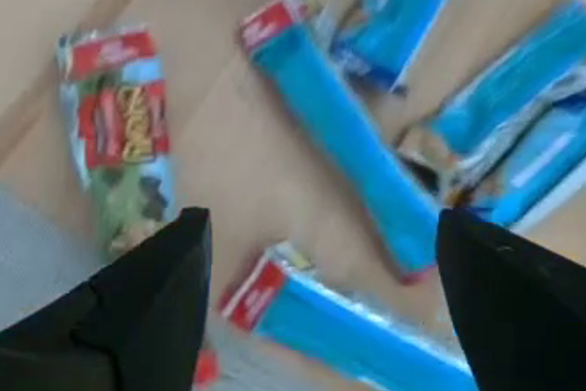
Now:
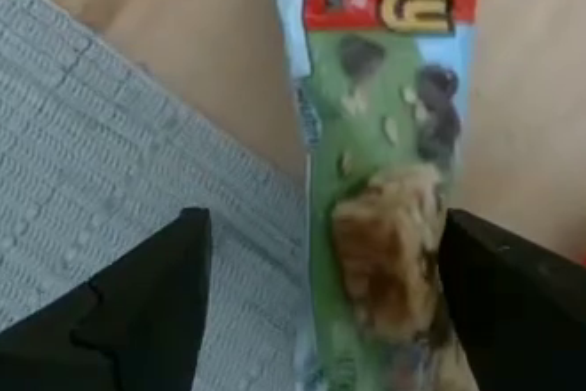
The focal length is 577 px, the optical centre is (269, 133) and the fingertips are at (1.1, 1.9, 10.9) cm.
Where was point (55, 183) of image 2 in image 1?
out of view
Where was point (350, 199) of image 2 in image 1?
[113, 239]
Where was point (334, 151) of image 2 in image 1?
[105, 221]
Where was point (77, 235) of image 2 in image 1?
out of view
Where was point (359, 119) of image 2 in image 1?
[114, 204]
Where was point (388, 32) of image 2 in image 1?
[125, 164]
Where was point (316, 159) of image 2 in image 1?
[96, 224]
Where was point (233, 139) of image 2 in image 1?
[60, 226]
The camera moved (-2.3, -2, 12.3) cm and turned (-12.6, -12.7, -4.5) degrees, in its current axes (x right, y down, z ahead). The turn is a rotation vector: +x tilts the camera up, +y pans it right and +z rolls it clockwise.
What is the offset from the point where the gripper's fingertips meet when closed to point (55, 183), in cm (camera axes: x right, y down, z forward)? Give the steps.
Same point in image 1: out of view, so can't triangulate
Depth by eye ≈ 11.4 cm
Right of the camera = (x - centre x) × depth / focal length = (55 - 269) × 11.4 / 577 = -4.2 cm
Down from the camera = (y - centre y) × depth / focal length = (183 - 133) × 11.4 / 577 = 1.0 cm
Offset = (right, down, depth) - fingertips = (-4.2, 1.0, 11.4) - (1.1, 1.9, 10.9) = (-5.3, -0.9, 0.5) cm
Between the fingers? no
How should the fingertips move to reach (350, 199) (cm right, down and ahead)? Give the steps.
Same point in image 1: (113, 239)
Lens distortion: small
Without the rotation = (113, 239) rotated by (12.6, 12.7, 4.5) degrees = (244, 102)
Shift in x = 244 - 350 = -106 px
Pixels from centre = 244 - 269 = -25 px
Depth = (focal length × move right - pixels from centre × move ahead) / shift = (577 × (-2.3) - (-25) × 12.3) / (-106) = (-1327.1 - (-307.5)) / (-106) = -1019.6 / (-106) = 9.6 cm
Right of the camera = (x - centre x) × depth / focal length = (350 - 269) × 9.6 / 577 = 1.3 cm
Down from the camera = (y - centre y) × depth / focal length = (199 - 133) × 9.6 / 577 = 1.1 cm
Offset = (right, down, depth) - fingertips = (1.3, 1.1, 9.6) - (1.1, 1.9, 10.9) = (0.2, -0.8, -1.3) cm
Between the fingers? maybe
